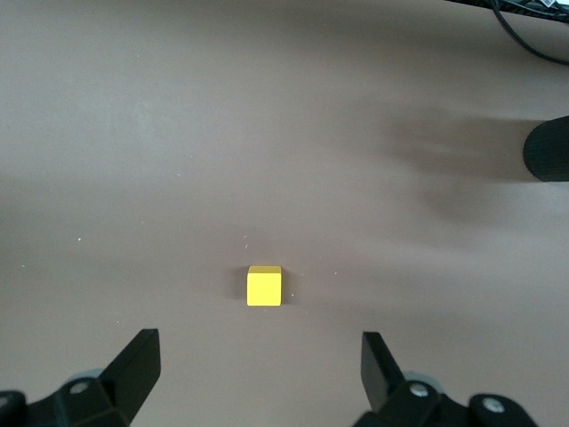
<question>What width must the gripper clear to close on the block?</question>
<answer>0.052 metres.</answer>
